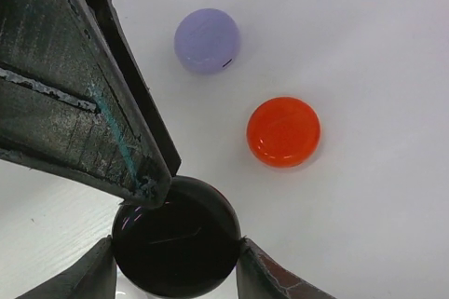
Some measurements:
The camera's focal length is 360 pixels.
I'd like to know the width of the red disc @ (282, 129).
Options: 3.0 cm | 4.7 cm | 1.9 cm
4.7 cm
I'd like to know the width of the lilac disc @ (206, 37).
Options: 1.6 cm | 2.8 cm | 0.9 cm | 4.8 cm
4.8 cm
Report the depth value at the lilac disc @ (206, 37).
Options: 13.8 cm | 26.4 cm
26.4 cm
